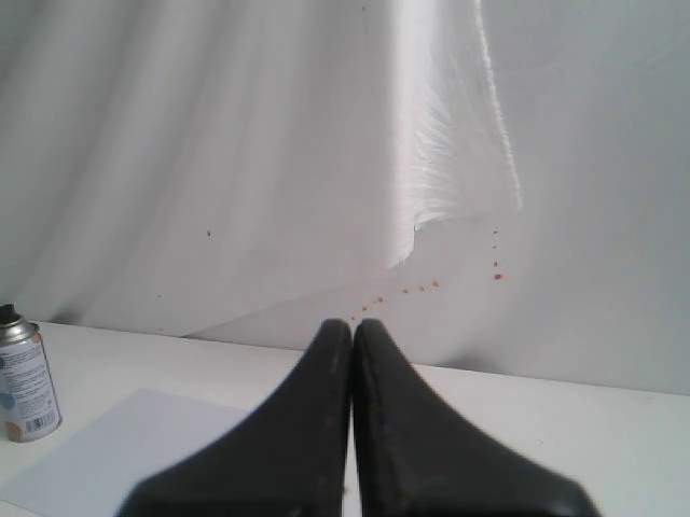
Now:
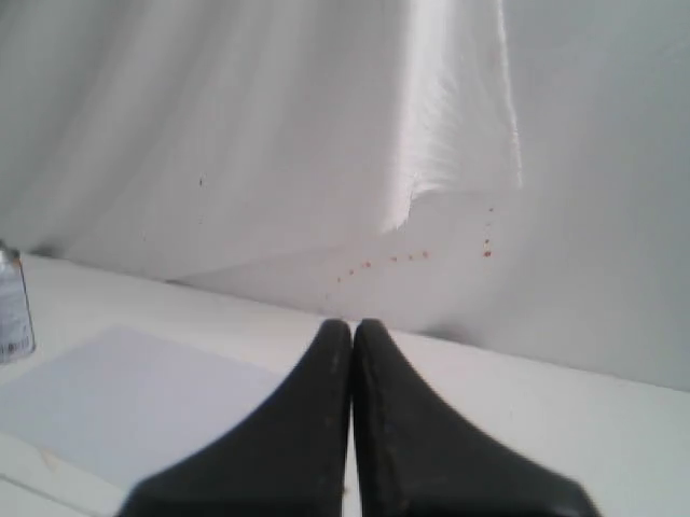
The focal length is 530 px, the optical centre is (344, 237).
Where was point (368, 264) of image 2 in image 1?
[380, 299]
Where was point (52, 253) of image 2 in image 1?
[70, 320]
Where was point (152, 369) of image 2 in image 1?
[175, 430]
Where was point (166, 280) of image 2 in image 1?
[182, 335]
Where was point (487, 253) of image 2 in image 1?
[497, 276]
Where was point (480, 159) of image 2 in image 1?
[478, 184]
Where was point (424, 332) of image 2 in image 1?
[443, 364]
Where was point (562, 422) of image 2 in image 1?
[595, 443]
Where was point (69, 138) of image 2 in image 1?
[76, 206]
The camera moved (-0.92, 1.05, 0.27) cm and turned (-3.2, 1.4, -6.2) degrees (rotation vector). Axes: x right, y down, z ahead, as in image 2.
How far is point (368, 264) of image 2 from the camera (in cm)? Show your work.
Same point in image 1: (380, 299)
Lens distortion: small
With the camera's turn undone = (380, 299) rotated by (3.2, -1.4, 6.2) degrees = (362, 272)
Shift in y = 272 - 264 = 8 px, too small to triangulate
Estimated depth ≈ 74.6 cm
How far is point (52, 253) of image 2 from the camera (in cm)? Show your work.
Same point in image 1: (70, 320)
Lens distortion: small
With the camera's turn undone = (70, 320) rotated by (3.2, -1.4, 6.2) degrees = (49, 260)
Shift in y = 260 - 253 = 7 px, too small to triangulate
Estimated depth ≈ 92.9 cm
